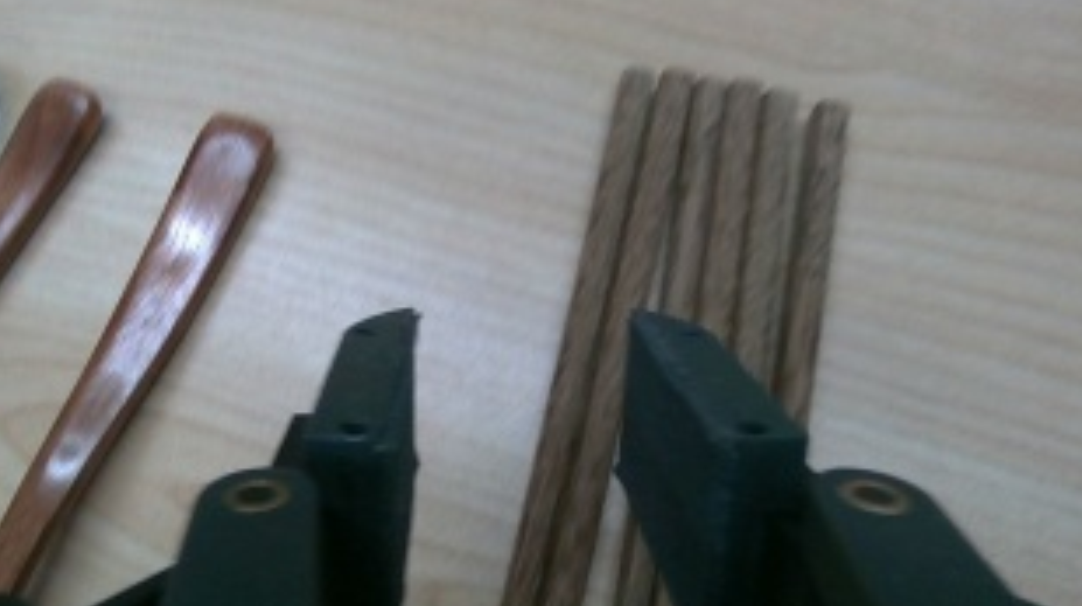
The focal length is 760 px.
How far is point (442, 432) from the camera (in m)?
0.142
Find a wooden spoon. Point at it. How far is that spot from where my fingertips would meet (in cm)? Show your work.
Where the fingertips would meet: pixel (516, 366), depth ≈ 11.2 cm
Wooden spoon: pixel (229, 162), depth ≈ 15.6 cm
Ahead = object depth - fingertip depth = 15.6 - 11.2 = 4.4 cm
Right of the fingertips ≈ -5.5 cm
Down from the fingertips ≈ -3.9 cm
Distance = √(ahead² + right² + down²) = √(4.4² + (-5.5)² + (-3.9)²) = 8.1 cm
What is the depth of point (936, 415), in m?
0.138
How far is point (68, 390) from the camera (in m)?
0.148
